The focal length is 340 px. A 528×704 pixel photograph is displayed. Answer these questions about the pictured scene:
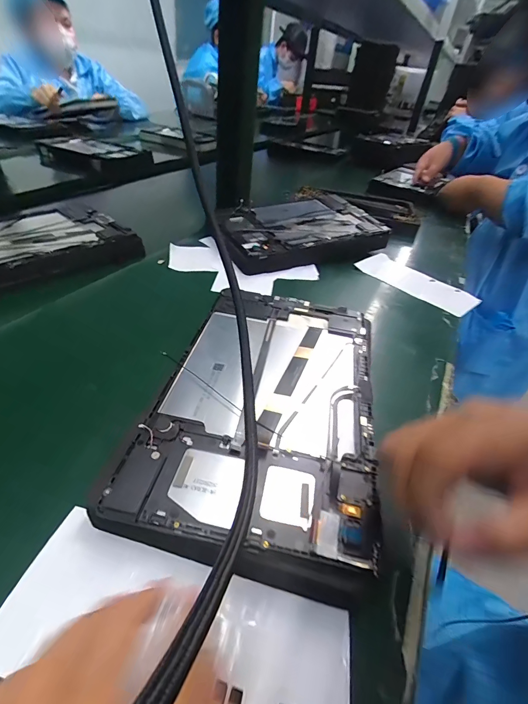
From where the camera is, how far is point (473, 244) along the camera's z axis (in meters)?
0.78

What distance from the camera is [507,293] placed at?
0.73 meters

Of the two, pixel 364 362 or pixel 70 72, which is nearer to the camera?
pixel 364 362

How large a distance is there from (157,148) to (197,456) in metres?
1.14

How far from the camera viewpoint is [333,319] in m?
0.33

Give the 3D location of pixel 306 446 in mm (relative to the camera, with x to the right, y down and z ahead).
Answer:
(27, 60, 216)

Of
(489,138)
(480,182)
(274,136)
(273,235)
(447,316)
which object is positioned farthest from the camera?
(274,136)

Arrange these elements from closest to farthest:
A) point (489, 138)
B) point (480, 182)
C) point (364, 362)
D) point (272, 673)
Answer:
point (272, 673), point (364, 362), point (480, 182), point (489, 138)

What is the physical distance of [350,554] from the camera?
170 mm

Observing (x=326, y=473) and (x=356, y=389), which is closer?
(x=326, y=473)

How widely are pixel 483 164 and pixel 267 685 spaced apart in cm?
107.9

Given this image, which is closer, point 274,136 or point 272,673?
point 272,673

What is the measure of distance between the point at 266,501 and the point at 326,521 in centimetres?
3.3

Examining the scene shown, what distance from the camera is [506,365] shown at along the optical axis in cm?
80.0

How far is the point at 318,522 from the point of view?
180 mm

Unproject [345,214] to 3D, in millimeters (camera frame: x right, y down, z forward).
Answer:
(131, -220, 542)

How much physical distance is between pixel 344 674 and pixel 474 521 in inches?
3.74

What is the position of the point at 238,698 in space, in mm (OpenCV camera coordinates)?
(-11, 147, 143)

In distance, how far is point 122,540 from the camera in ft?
0.61

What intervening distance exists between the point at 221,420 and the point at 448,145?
91.1 cm

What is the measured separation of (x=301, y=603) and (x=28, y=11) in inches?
71.02

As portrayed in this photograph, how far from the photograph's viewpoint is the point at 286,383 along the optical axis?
25.7 centimetres

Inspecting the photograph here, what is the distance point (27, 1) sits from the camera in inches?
44.44
